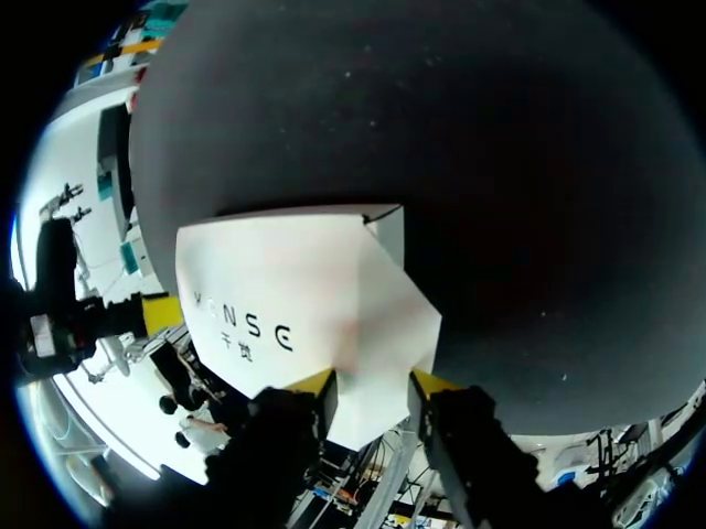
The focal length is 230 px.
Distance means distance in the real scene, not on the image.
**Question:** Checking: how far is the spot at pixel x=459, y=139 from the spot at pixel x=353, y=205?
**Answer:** around 6.4 centimetres

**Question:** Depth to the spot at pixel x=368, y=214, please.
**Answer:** around 8.7 centimetres

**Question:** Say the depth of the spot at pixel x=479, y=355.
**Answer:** around 13.4 centimetres

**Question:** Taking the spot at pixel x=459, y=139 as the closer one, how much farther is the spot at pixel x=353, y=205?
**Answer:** around 3.3 centimetres

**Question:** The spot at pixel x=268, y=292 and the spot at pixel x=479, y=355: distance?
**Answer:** around 13.2 centimetres

